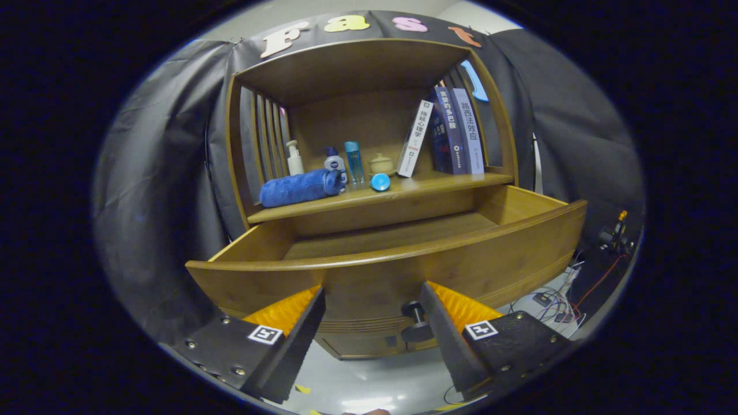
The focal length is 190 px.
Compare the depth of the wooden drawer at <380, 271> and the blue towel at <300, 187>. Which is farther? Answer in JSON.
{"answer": "blue towel"}

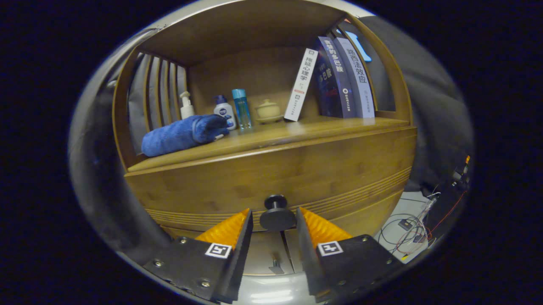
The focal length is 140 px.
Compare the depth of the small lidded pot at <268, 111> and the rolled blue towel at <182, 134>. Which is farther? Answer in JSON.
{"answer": "small lidded pot"}

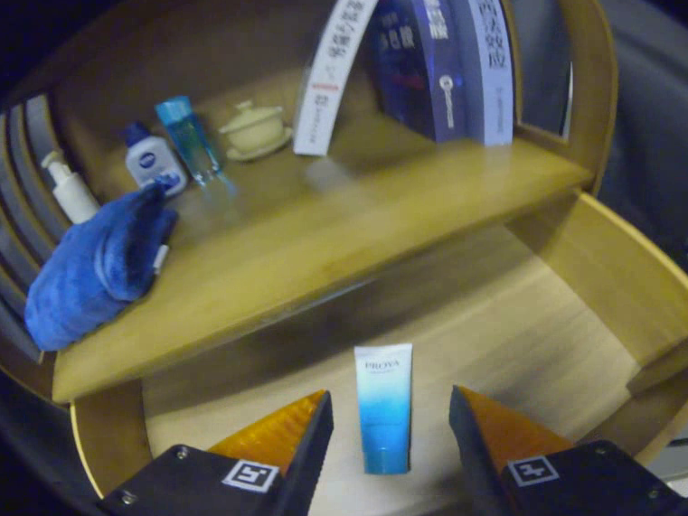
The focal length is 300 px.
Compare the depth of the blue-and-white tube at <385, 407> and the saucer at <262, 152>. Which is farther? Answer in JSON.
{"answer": "saucer"}

